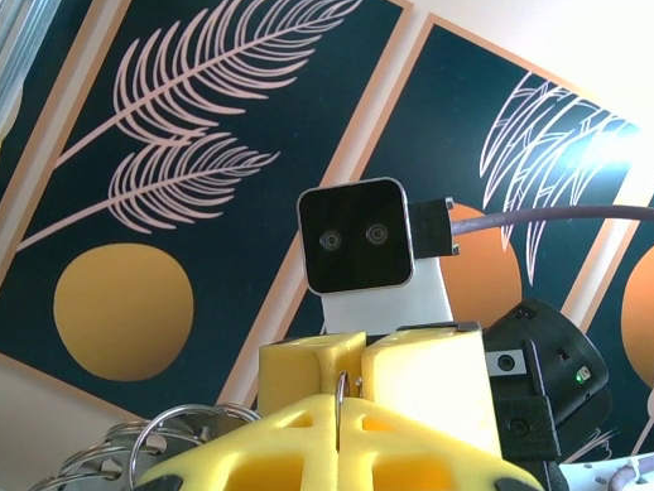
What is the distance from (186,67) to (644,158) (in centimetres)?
59.0

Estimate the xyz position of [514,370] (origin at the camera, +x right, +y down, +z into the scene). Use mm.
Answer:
(71, 48, 190)

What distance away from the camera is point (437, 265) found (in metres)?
0.195

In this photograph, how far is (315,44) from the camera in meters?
0.615

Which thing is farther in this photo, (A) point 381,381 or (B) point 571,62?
(B) point 571,62

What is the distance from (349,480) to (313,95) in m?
0.596

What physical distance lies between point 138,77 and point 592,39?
22.47 inches

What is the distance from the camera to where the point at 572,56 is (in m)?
0.622

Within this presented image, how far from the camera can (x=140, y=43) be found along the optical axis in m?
0.611

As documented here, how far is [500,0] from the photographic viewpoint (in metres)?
0.616

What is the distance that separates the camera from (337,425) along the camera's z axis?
7.9 centimetres

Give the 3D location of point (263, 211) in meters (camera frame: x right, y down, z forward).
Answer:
(-0.080, -0.043, 0.627)

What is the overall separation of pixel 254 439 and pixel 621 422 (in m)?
0.730

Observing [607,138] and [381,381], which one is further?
[607,138]

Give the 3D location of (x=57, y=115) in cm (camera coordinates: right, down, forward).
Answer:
(-33.5, -16.2, 61.5)

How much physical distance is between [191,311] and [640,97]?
0.631m

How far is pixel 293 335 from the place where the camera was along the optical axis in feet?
2.089

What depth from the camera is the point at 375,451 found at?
0.071 meters

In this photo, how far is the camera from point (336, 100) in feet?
2.033

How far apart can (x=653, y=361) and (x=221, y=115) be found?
25.20 inches

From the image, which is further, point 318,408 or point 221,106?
point 221,106
